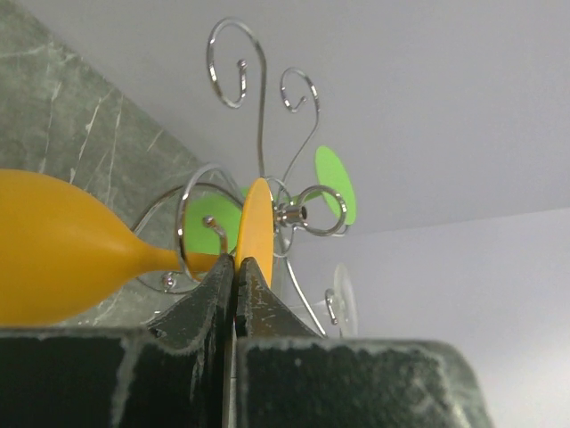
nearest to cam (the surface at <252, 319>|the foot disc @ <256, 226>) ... the surface at <252, 319>
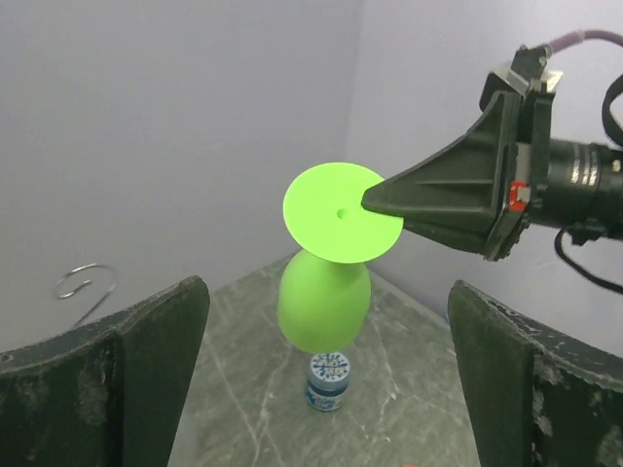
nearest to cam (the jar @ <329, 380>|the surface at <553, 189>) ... the surface at <553, 189>
